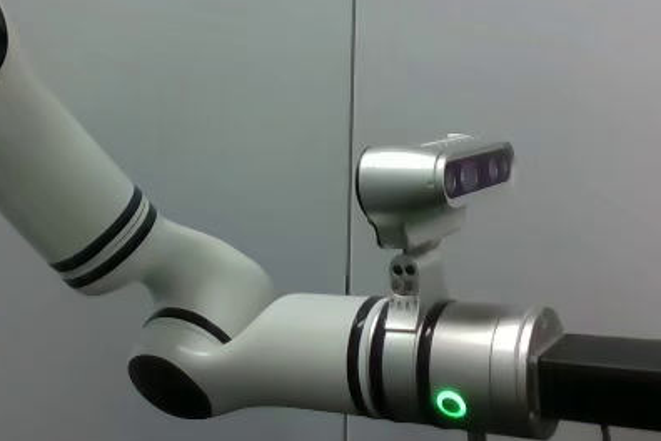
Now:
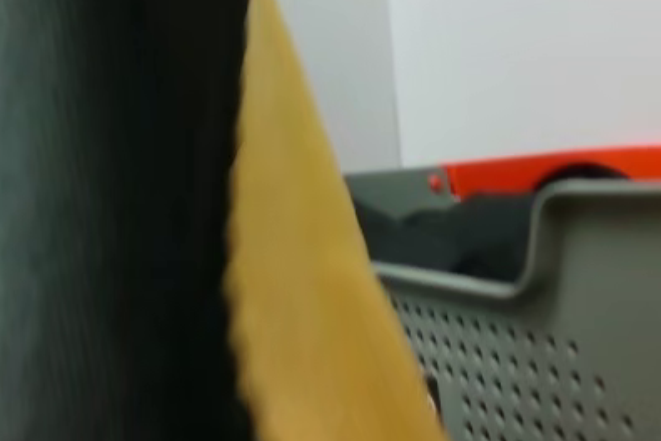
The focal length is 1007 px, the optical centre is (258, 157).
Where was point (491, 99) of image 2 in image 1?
out of view
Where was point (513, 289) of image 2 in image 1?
out of view
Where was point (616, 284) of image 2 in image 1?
out of view
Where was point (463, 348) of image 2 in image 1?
out of view
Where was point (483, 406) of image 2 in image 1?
out of view
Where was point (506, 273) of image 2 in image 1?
out of view
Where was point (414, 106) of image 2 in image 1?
out of view
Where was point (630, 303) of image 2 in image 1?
out of view
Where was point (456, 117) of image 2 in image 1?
out of view
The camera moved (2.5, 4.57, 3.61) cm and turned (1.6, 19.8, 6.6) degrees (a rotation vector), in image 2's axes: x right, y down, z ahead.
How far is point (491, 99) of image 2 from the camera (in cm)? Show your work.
Same point in image 1: out of view, so can't triangulate
Depth by eye ≈ 79.8 cm
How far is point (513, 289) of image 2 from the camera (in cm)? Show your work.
Same point in image 1: out of view, so can't triangulate
Depth by eye ≈ 35.1 cm
